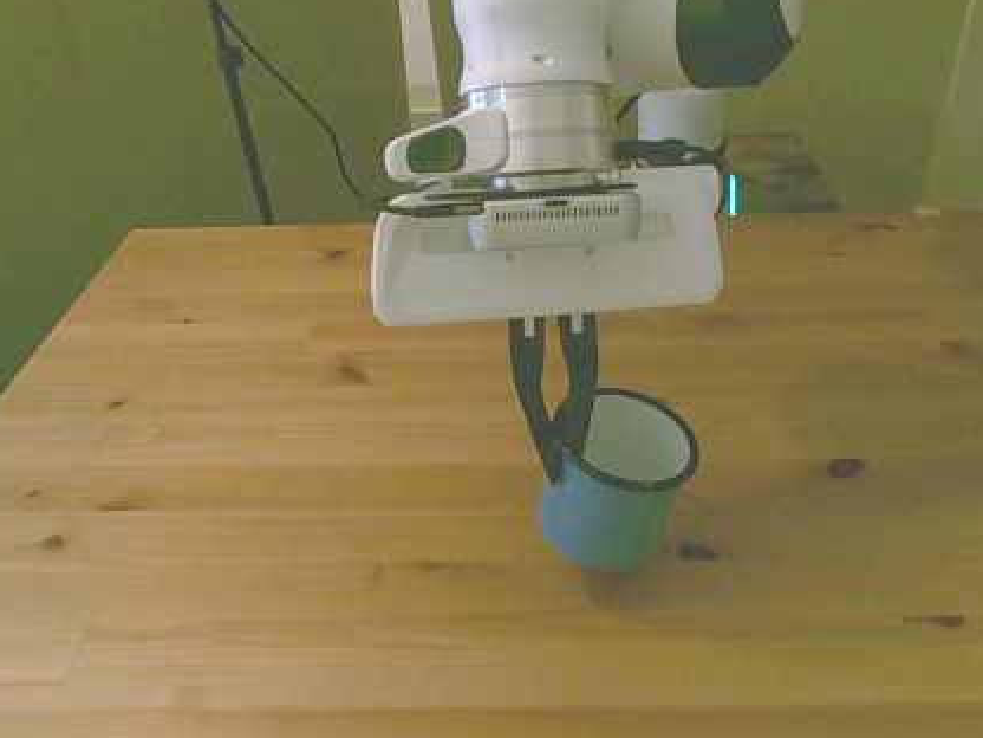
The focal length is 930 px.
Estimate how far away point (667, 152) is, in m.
0.54
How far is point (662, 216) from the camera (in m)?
0.53
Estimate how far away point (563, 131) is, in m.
0.49
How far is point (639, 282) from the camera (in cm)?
52.7
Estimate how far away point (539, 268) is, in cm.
52.1
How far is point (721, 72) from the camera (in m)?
0.54
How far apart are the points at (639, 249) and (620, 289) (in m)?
0.03
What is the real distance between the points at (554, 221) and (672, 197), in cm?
6.8
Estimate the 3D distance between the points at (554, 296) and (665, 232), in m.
0.07
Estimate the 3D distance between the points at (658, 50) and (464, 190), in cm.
14.4
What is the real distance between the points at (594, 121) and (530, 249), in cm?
7.8
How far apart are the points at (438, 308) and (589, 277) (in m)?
0.09
